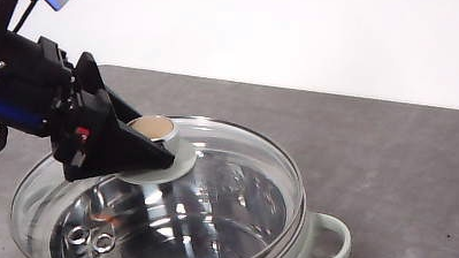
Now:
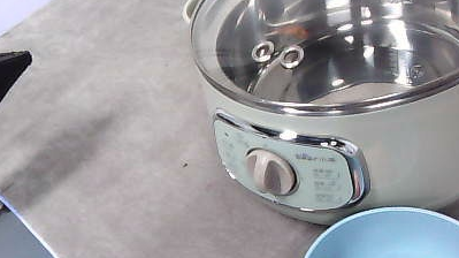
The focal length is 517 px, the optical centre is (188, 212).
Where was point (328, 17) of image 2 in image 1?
[148, 212]
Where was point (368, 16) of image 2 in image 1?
[183, 212]
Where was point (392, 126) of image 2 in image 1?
out of view
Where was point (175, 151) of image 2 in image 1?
out of view
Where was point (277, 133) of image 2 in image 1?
out of view
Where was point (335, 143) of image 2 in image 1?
out of view
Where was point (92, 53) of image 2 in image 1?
out of view
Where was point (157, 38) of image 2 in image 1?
out of view
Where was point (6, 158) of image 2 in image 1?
out of view
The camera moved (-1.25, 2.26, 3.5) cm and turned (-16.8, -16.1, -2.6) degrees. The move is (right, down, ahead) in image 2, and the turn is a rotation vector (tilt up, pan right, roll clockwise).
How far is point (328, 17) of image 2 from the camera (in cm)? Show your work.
Same point in image 1: (148, 212)
Lens distortion: small
Corrected for the turn = (148, 212) rotated by (16.8, 16.1, 2.6) degrees = (301, 55)
Disparity in y = 55 - 17 = 38 px
Pixels from centre = 55 - 212 = -157 px
Depth = (focal length * move down - pixels from centre * move ahead) / disparity = (517 * 2.26 - (-157) * 3.5) / 38 = (1168.42 - (-549.5)) / 38 = 1717.92 / 38 = 45.2 cm
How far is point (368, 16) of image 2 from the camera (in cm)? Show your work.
Same point in image 1: (183, 212)
Lens distortion: small
Corrected for the turn = (183, 212) rotated by (16.8, 16.1, 2.6) degrees = (340, 55)
Disparity in y = 55 - 16 = 39 px
Pixels from centre = 55 - 212 = -157 px
Depth = (focal length * move down - pixels from centre * move ahead) / disparity = (517 * 2.26 - (-157) * 3.5) / 39 = (1168.42 - (-549.5)) / 39 = 1717.92 / 39 = 44.0 cm
